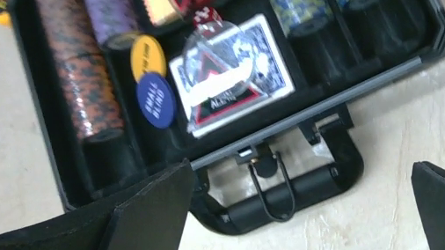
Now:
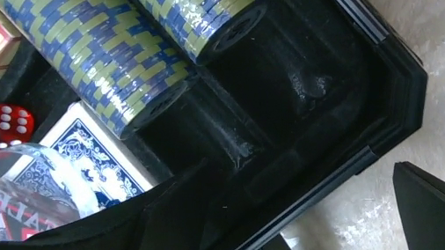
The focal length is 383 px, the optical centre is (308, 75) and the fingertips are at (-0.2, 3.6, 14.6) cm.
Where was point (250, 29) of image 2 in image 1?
[368, 4]
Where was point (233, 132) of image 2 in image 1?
[335, 59]
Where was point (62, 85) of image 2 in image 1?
[258, 4]
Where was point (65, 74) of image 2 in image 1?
out of view
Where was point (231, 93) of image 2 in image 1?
[350, 30]
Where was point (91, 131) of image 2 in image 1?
[263, 31]
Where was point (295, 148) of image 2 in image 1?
[378, 57]
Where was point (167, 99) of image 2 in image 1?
[315, 23]
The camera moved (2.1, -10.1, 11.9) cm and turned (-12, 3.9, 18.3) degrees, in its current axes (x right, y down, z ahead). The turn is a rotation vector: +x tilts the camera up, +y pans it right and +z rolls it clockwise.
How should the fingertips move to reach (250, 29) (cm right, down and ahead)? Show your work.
Match in image 1: (368, 4)
Lens distortion: small
Corrected for the turn = (368, 4) rotated by (12, -3.9, -18.3) degrees = (305, -94)
Shift in y = -94 − 29 = -123 px
Pixels from centre = -94 − 75 = -169 px
Depth = (focal length × move down − pixels from centre × move ahead) ÷ shift = (383 × (-10.1) − (-169) × 11.9) ÷ (-123) = (-3868.3 − (-2011.1)) ÷ (-123) = -1857.2 ÷ (-123) = 15.1 cm
Right of the camera = (x − centre x) × depth ÷ focal length = (250 − 308) × 15.1 ÷ 383 = -2.3 cm
Down from the camera = (y − centre y) × depth ÷ focal length = (29 − 75) × 15.1 ÷ 383 = -1.8 cm
Offset = (right, down, depth) − fingertips = (-2.3, -1.8, 15.1) − (-0.2, 3.6, 14.6) = (-2.1, -5.4, 0.5) cm
Is that point where the fingertips would close? no
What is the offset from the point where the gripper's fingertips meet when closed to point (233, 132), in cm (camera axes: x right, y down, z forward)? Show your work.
Match in image 1: (335, 59)
Lens distortion: small
Corrected for the turn = (335, 59) rotated by (12, -3.9, -18.3) degrees = (290, -26)
Shift in y = -26 − 132 = -158 px
Pixels from centre = -26 − 75 = -101 px
Depth = (focal length × move down − pixels from centre × move ahead) ÷ shift = (383 × (-10.1) − (-101) × 11.9) ÷ (-158) = (-3868.3 − (-1201.9)) ÷ (-158) = -2666.4 ÷ (-158) = 16.9 cm
Right of the camera = (x − centre x) × depth ÷ focal length = (233 − 308) × 16.9 ÷ 383 = -3.3 cm
Down from the camera = (y − centre y) × depth ÷ focal length = (132 − 75) × 16.9 ÷ 383 = 2.5 cm
Offset = (right, down, depth) − fingertips = (-3.3, 2.5, 16.9) − (-0.2, 3.6, 14.6) = (-3.1, -1.1, 2.3) cm
Is that point where the fingertips would close? no
